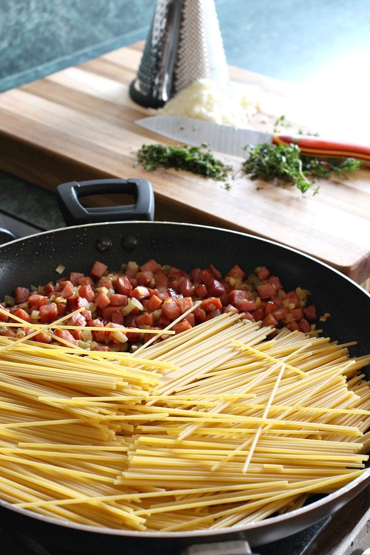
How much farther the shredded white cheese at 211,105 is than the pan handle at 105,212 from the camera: 19 cm.
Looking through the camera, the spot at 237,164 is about 106 cm away.
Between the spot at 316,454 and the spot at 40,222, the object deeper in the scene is the spot at 40,222.
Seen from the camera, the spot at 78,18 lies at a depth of 132 cm.
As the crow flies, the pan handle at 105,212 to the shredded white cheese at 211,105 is 26 cm.
